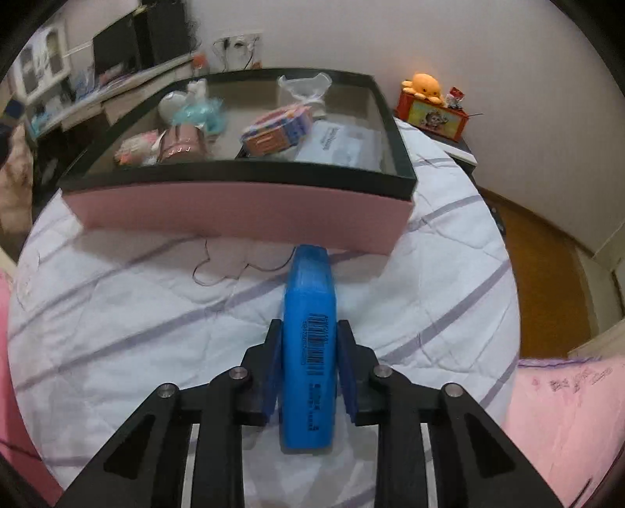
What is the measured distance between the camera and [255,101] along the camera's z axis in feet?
0.86

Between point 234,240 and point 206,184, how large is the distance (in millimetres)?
46

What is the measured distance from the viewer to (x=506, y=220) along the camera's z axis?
1.22m

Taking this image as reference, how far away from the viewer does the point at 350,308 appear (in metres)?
0.13

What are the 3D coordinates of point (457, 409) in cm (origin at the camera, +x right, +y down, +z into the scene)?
(4.7, 4.4, 5.5)

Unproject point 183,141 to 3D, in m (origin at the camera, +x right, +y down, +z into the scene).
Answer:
(-0.089, -0.090, 0.138)

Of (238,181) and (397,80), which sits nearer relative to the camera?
(238,181)

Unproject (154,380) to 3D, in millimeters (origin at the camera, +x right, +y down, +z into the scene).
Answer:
(-83, 61, 101)

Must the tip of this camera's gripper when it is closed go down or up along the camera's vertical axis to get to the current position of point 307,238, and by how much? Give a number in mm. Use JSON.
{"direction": "up", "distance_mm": 54}

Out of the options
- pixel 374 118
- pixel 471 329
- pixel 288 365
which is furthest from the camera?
pixel 374 118

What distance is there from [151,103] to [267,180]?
265 mm

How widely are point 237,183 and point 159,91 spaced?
27.1 cm

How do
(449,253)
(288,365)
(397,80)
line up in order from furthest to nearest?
(397,80)
(449,253)
(288,365)

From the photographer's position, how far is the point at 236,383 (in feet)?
0.23

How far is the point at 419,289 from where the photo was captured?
0.444 ft

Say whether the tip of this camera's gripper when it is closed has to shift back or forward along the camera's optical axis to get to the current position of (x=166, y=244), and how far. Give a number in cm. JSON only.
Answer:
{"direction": "forward", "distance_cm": 2.0}

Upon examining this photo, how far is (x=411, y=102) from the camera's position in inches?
32.35

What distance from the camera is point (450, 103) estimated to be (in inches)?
32.87

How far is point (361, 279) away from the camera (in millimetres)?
138

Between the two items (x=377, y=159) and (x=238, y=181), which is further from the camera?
(x=377, y=159)

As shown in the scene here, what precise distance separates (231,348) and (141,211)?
112 mm

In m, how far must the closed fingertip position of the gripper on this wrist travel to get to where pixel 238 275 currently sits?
0.05

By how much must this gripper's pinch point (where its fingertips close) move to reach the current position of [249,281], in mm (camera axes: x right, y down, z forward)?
(-35, -29, 7)

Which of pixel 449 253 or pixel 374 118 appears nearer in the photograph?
pixel 449 253

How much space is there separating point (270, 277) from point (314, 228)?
37 millimetres

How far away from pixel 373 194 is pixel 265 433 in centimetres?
12.5

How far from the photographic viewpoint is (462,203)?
0.18 m
